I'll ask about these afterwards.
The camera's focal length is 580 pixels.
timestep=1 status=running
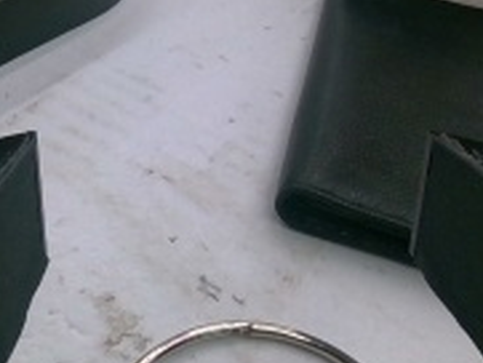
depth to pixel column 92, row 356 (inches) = 6.1
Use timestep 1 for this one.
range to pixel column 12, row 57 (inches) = 9.1
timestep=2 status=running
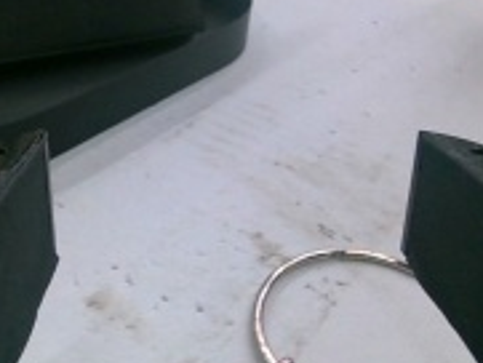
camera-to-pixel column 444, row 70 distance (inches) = 16.1
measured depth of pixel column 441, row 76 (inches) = 15.8
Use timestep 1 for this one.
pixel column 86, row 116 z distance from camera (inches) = 8.7
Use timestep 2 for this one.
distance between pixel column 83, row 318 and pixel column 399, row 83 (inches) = 10.4
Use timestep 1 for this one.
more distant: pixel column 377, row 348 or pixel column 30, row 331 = pixel column 377, row 348
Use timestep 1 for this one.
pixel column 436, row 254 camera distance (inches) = 4.2
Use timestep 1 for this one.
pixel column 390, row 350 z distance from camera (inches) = 7.1
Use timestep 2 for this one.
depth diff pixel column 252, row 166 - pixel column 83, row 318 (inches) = 3.4
